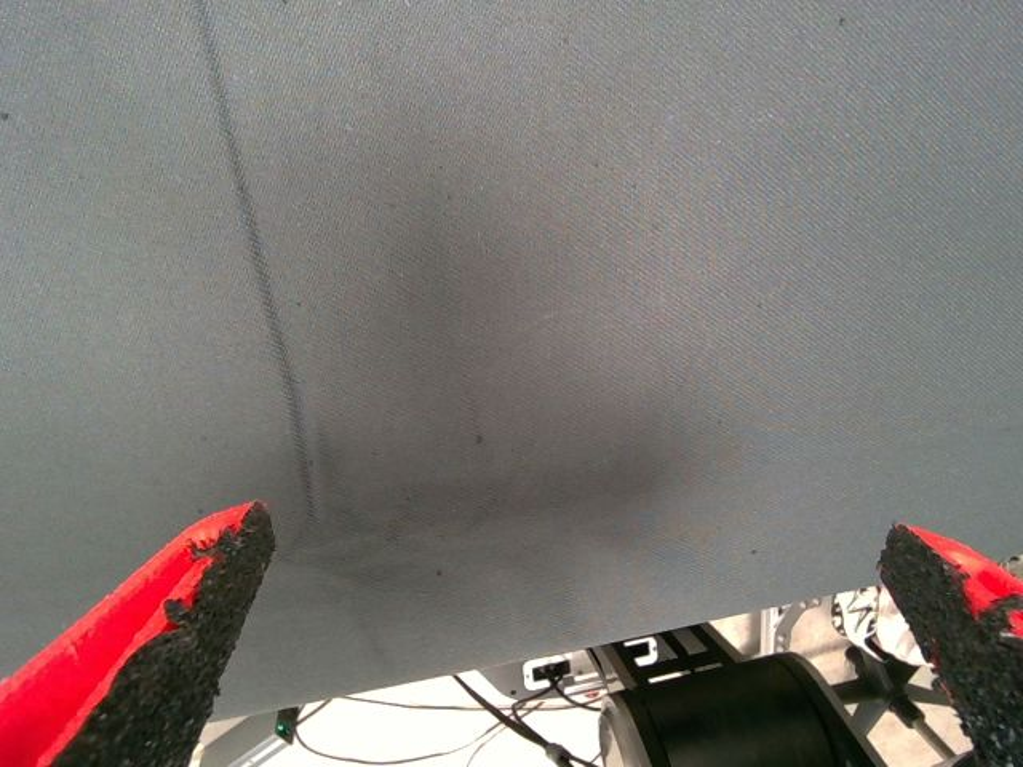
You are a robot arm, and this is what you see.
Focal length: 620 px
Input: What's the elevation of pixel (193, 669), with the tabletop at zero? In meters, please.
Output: 0.095
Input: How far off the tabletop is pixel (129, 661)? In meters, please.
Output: 0.100
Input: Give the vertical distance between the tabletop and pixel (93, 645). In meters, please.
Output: 0.098
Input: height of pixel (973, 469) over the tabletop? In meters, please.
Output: 0.000
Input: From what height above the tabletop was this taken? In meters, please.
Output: 0.159
